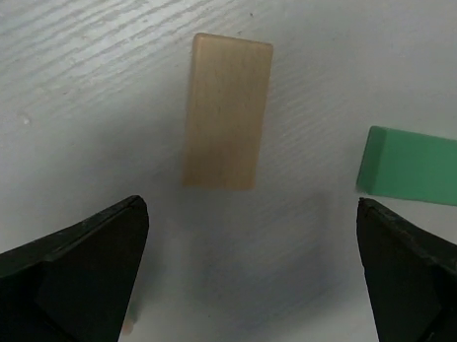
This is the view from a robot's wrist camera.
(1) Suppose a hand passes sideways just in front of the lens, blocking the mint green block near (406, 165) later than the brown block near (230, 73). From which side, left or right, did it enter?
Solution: left
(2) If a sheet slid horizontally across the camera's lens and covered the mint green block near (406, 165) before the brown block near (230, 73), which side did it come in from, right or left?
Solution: right
